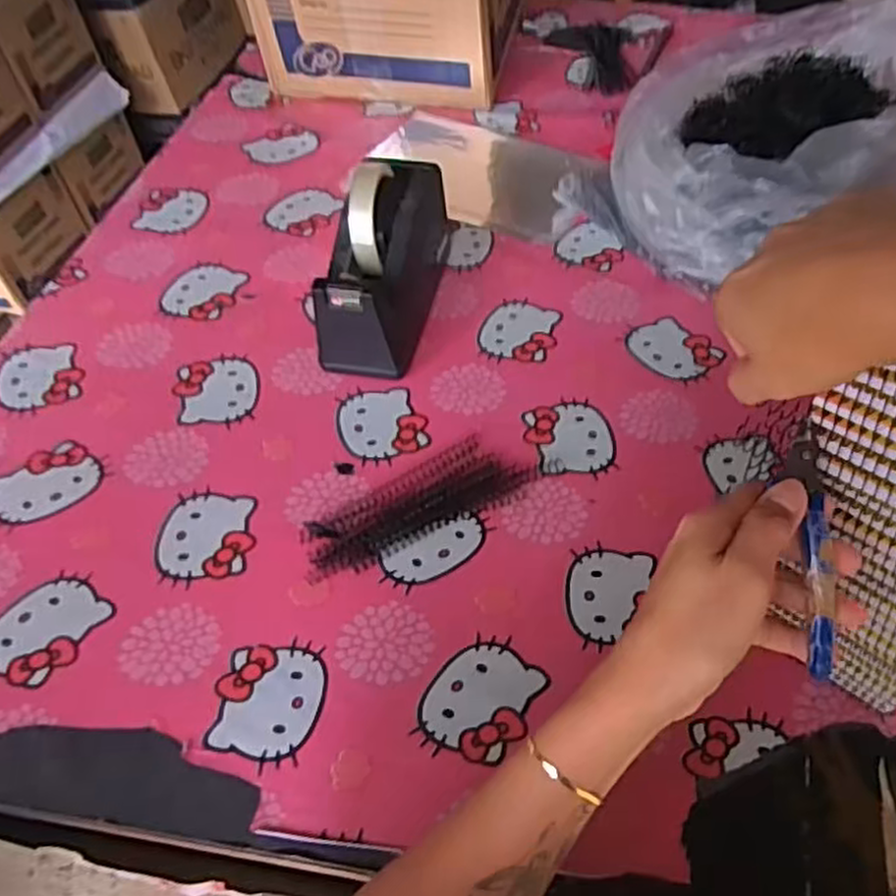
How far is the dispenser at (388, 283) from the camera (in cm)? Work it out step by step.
Edge pixels: (416, 162), (346, 375)
Real size ≈ 20.2 cm
Apparent size = √((416 - 346)² + (375 - 162)²) = 224 px
Focal length ≈ 740 px
Depth = focal length × real size / apparent size = 740 × 20.2 / 224 = 66.7 cm
